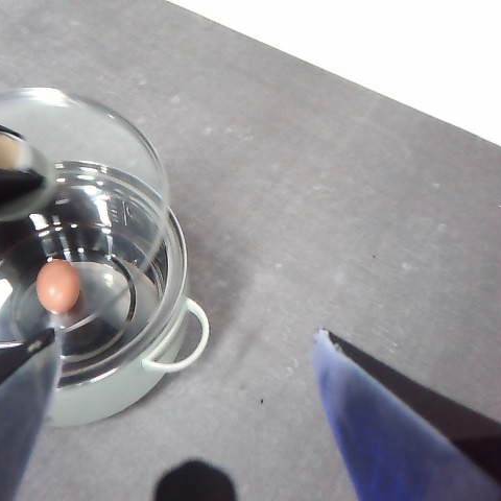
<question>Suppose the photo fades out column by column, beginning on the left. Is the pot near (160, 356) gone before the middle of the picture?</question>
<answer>yes</answer>
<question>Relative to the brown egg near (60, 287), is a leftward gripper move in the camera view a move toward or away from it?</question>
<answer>toward</answer>
